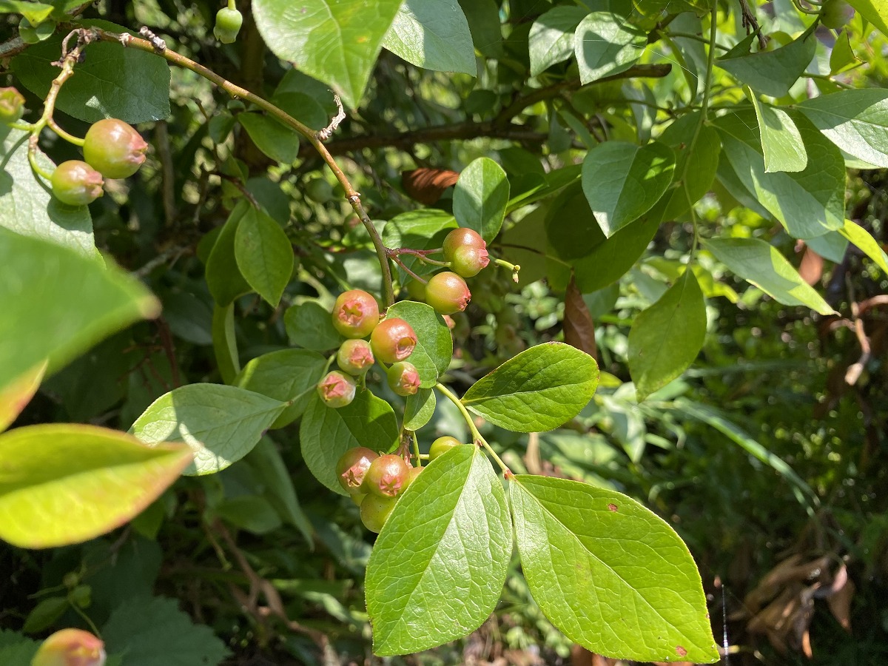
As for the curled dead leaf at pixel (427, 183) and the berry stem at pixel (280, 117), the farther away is the curled dead leaf.
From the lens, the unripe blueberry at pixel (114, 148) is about seventeen centimetres away.
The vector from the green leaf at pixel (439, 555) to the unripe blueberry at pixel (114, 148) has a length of ten centimetres.
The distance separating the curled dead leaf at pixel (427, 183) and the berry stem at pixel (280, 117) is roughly nine centimetres.
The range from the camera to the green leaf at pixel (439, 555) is eighteen centimetres.
